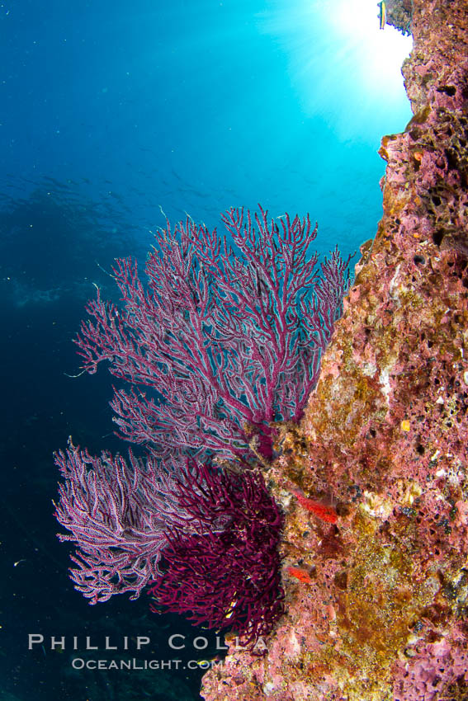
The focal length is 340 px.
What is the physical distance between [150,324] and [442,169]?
346 centimetres

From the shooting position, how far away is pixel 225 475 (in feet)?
11.5

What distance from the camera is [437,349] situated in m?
2.21

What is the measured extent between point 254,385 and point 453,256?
281 cm

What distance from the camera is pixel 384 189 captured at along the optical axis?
9.07 ft

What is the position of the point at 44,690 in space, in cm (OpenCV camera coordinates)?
(-426, 767, 773)

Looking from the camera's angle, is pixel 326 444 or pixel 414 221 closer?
pixel 414 221

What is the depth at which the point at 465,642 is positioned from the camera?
2.04 metres

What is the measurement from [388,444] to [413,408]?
0.32 m

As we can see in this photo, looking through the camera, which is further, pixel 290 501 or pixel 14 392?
pixel 14 392

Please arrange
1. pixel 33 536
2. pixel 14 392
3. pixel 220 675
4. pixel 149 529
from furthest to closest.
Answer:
pixel 14 392, pixel 33 536, pixel 149 529, pixel 220 675

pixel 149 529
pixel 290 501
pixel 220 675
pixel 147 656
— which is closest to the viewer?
pixel 290 501

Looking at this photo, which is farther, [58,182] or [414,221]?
[58,182]

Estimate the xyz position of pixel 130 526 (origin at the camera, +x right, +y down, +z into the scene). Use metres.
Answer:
(-1.43, 2.42, 4.70)

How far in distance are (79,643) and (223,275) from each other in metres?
9.50

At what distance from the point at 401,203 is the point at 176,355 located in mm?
3031

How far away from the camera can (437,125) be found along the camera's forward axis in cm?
235

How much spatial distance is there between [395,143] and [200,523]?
351cm

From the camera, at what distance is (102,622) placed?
8461mm

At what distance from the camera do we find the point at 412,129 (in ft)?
8.16

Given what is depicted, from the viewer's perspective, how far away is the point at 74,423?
48.6ft

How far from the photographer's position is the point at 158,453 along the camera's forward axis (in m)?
5.57

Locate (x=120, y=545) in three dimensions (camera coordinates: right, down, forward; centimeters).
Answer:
(-147, 254, 446)
